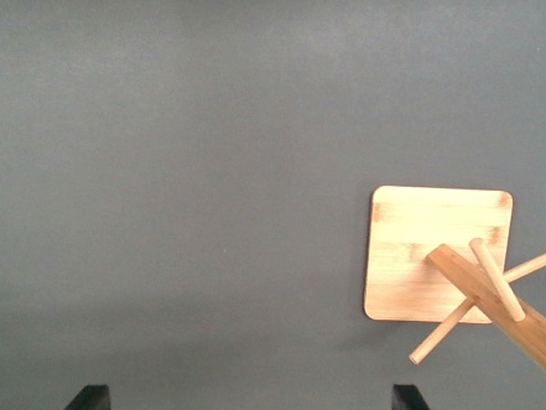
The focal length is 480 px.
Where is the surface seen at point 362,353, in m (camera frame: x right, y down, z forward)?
(0.111, 0.185, 0.587)

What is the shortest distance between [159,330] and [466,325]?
0.379m

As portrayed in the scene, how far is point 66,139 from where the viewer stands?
0.558 m

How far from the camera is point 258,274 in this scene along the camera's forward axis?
0.575 meters

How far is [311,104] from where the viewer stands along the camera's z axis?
1.797ft

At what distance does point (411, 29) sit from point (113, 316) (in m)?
0.484

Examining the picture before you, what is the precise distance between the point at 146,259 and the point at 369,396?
328 mm

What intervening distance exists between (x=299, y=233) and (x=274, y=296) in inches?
3.29

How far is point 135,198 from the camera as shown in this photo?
56.6 cm

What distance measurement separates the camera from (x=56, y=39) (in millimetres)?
543

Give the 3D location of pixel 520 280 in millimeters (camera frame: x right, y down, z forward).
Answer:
(299, 91, 570)

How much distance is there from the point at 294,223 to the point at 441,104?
0.214 meters

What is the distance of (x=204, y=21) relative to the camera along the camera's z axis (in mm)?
538

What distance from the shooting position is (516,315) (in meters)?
0.343

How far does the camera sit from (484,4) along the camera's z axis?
0.531 meters

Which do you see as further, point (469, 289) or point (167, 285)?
point (167, 285)

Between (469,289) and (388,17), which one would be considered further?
(388,17)

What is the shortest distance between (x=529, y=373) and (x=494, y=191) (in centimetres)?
24.0

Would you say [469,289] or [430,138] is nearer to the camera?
[469,289]

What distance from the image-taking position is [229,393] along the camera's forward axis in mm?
597

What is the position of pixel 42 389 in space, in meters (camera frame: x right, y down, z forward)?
(-0.297, 0.238, 0.601)
